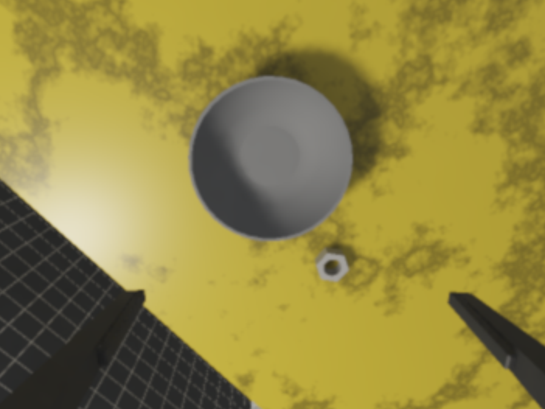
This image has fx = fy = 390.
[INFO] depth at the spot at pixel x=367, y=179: 42.1cm
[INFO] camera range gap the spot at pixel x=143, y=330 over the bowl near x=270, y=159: 44.4cm
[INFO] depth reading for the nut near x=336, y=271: 44.0cm
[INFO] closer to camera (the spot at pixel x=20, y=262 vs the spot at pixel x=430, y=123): the spot at pixel x=430, y=123
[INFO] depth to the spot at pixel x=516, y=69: 39.3cm
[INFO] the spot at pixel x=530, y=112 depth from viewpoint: 40.4cm
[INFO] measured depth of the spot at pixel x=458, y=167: 41.8cm
